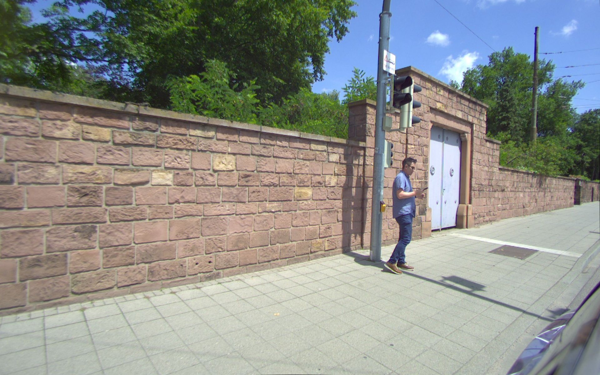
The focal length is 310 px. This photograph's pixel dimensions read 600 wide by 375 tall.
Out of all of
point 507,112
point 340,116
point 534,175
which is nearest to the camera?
point 340,116

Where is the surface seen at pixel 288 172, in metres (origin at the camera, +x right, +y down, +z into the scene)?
(-0.12, -0.18, 5.02)

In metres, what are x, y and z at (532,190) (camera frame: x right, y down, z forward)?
(10.90, 0.29, 14.29)

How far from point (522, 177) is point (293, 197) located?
1255 cm

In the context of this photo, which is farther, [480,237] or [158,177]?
[480,237]

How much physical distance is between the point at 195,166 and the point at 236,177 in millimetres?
611

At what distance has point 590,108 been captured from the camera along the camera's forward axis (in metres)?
49.5

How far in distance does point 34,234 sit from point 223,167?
6.92ft

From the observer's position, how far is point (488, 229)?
925cm

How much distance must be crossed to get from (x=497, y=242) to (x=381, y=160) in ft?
14.0

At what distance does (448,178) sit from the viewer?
9205mm

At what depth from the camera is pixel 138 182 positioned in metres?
3.59

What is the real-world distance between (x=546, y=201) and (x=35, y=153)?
66.2ft

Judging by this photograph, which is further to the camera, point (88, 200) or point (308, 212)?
point (308, 212)

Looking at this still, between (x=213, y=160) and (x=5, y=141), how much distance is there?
205 centimetres

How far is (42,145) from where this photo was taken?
3028 millimetres

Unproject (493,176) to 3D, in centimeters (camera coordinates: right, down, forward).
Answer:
(690, -26, 1084)

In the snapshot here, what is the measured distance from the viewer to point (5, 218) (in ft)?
9.38

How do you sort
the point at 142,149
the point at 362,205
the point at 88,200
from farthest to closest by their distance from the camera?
the point at 362,205, the point at 142,149, the point at 88,200

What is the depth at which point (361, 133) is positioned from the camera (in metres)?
6.34

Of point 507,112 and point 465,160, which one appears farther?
point 507,112

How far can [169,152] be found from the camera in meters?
3.80

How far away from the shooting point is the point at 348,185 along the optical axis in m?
5.98
